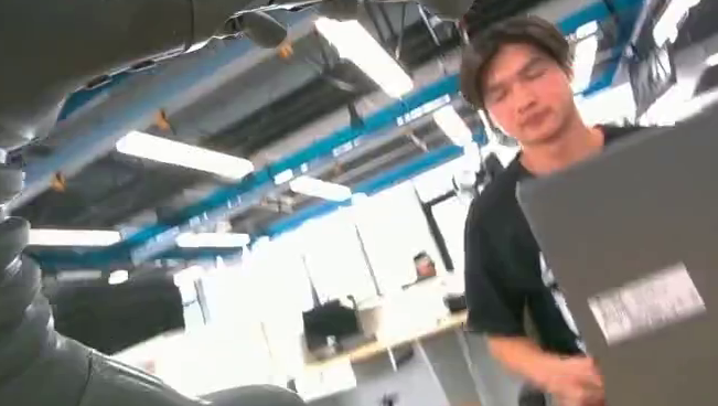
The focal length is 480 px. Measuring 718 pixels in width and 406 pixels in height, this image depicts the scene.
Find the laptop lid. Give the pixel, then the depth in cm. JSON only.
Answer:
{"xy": [685, 281], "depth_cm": 31.8}

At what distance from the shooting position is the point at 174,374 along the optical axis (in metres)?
0.528

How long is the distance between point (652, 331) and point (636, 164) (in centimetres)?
11.6

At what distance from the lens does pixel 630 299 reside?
1.082ft

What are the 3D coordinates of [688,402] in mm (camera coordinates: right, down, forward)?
(226, 137, 327)

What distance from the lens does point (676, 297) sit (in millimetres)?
321

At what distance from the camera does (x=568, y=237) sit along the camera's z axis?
0.336m

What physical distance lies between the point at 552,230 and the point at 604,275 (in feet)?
0.155

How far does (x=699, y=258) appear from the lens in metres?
0.314

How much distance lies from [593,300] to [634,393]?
7.2 cm

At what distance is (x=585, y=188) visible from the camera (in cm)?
32.8

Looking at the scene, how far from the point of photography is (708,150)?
1.010ft

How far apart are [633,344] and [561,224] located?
0.320 feet

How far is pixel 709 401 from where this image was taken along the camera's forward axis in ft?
1.059

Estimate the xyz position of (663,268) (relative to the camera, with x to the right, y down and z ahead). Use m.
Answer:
(0.206, 0.044, 0.321)
